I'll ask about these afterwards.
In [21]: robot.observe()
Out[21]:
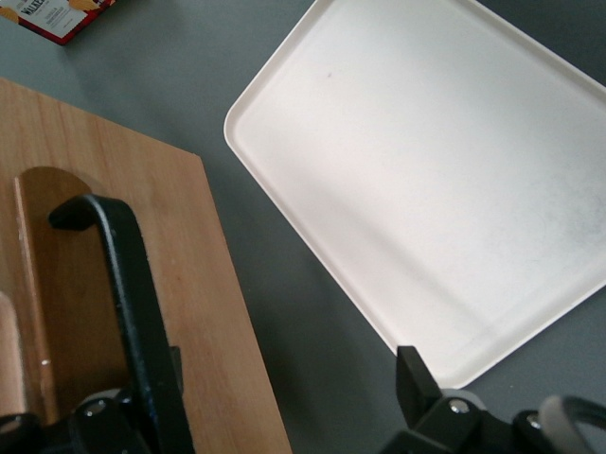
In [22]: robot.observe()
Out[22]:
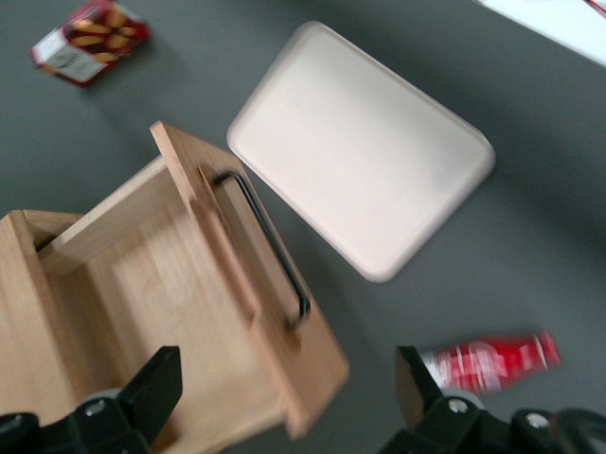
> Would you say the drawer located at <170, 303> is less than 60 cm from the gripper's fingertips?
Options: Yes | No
Yes
